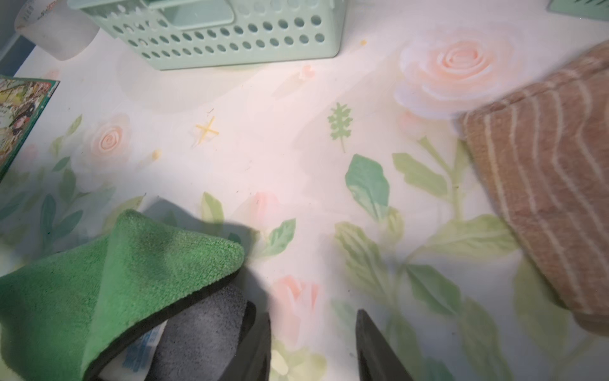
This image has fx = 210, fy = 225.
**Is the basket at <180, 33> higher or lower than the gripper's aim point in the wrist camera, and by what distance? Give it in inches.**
Up by 5.0 inches

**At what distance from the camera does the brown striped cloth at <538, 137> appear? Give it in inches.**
Approximately 5.2 inches

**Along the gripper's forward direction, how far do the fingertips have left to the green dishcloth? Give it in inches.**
Approximately 2.2 inches

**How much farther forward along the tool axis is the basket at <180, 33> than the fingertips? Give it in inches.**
Approximately 7.4 inches

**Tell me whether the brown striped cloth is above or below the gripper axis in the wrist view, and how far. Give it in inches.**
Up by 2.3 inches

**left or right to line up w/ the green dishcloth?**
Left

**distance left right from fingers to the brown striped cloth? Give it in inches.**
Right by 5.6 inches

